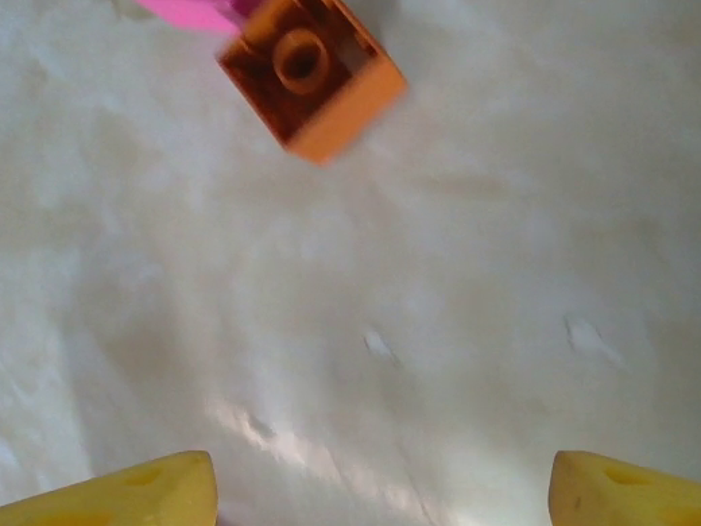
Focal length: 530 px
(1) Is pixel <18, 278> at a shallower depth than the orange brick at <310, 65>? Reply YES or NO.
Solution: NO
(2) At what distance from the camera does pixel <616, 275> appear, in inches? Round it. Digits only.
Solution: 5
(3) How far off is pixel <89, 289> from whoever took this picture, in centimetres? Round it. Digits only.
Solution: 18
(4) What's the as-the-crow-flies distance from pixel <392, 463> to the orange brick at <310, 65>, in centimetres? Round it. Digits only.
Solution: 10
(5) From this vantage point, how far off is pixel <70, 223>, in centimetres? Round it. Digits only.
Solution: 18
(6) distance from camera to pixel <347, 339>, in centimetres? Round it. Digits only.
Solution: 14
